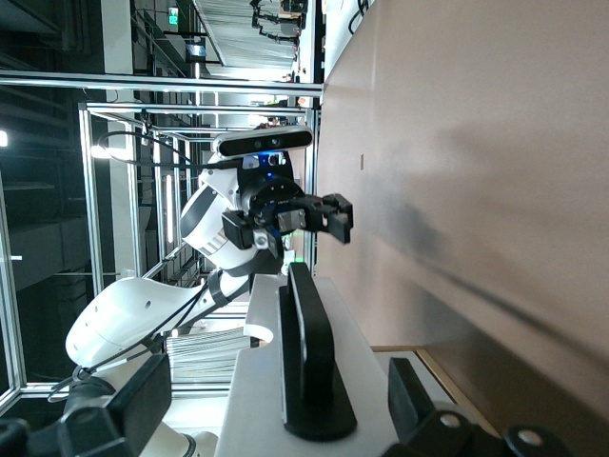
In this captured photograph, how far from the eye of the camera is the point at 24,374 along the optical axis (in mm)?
1466

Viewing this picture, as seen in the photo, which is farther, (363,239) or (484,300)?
(363,239)

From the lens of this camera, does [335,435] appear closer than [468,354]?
Yes

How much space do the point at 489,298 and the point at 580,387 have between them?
3.72 inches

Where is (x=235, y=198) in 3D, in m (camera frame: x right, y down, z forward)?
(-0.085, -0.038, 0.441)

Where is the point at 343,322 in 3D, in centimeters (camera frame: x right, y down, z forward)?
(2.7, 6.6, 26.5)

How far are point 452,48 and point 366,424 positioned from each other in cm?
34.6

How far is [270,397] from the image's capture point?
7.61 inches

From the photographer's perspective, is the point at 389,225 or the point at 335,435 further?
the point at 389,225

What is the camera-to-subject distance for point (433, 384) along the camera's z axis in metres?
0.341

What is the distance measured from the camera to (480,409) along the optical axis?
0.300 metres

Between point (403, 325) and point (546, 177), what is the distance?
302 millimetres

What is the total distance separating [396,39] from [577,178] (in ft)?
1.299

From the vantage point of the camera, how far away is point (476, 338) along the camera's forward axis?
0.308 m

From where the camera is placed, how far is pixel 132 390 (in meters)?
0.121

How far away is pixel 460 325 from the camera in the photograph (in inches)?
13.20

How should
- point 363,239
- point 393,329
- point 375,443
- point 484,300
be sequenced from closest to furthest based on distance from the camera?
1. point 375,443
2. point 484,300
3. point 393,329
4. point 363,239

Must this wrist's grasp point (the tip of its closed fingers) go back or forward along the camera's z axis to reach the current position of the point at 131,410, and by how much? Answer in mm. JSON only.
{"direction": "back", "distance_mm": 47}

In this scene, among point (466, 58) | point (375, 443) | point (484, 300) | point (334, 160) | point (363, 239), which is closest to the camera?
point (375, 443)

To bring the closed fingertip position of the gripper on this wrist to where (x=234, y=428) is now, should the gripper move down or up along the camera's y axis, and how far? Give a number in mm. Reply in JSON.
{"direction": "down", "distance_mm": 34}

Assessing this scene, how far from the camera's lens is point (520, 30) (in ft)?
0.839

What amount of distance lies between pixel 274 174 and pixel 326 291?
0.575 ft

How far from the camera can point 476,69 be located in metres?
0.313

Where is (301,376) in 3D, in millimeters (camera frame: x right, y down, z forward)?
(-3, 75, 187)

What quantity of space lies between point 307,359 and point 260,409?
3.7 cm

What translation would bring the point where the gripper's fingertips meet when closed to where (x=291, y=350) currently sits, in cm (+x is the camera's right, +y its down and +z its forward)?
(0.2, 1.0, 4.8)

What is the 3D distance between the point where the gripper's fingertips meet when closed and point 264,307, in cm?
16.5
